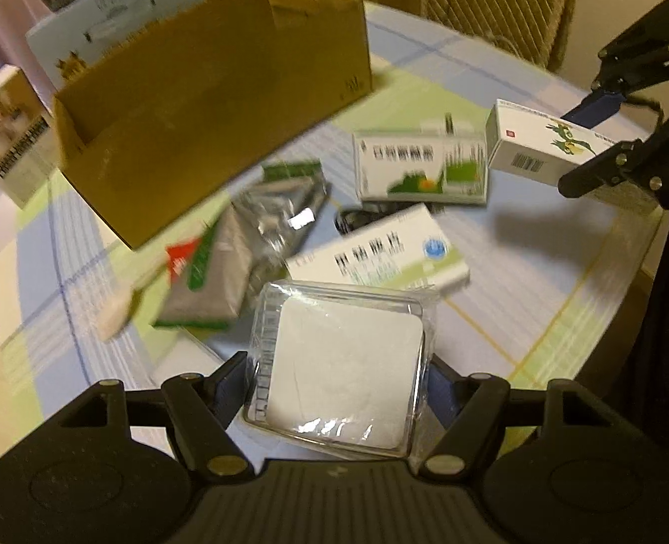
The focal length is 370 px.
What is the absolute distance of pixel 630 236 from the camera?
0.905ft

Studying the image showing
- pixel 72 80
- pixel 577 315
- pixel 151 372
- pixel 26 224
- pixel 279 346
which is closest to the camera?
pixel 279 346

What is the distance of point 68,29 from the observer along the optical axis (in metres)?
0.34

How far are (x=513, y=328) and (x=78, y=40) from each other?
634 mm

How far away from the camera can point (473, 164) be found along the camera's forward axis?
287mm

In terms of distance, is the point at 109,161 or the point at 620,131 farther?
the point at 620,131

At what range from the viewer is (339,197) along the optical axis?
34.4cm

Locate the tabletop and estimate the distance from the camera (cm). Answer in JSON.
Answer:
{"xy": [540, 269], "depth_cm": 27.6}

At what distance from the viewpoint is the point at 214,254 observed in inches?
10.45

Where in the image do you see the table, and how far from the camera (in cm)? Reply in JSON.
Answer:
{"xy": [530, 319], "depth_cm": 25.7}

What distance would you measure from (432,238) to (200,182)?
9.09 inches

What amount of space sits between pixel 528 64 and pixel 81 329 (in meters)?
0.66

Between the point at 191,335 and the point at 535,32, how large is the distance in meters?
0.97

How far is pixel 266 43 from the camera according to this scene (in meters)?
0.28

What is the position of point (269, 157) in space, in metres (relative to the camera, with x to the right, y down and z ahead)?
(-0.071, -0.124, 0.389)

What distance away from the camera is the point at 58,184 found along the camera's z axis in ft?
1.43

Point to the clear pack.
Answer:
(340, 369)

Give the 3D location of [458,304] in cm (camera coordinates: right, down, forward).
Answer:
(9.4, 2.5, 27.2)

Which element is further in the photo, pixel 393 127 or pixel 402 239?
pixel 393 127

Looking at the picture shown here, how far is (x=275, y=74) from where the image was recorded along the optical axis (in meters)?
0.32
